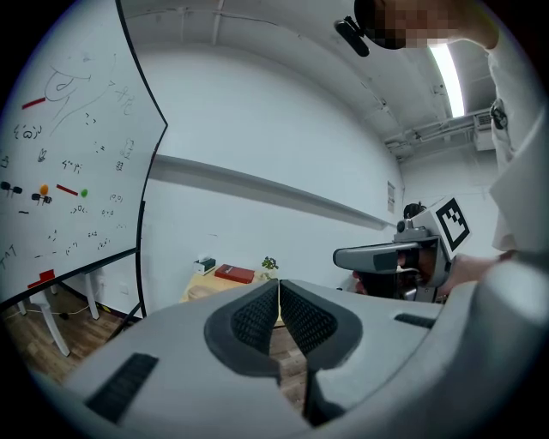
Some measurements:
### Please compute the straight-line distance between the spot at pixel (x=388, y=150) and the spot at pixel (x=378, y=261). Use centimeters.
319.8

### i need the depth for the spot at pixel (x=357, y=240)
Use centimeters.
161.9

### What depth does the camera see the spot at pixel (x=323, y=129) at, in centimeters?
119.8

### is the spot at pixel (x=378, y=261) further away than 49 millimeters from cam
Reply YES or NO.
YES.

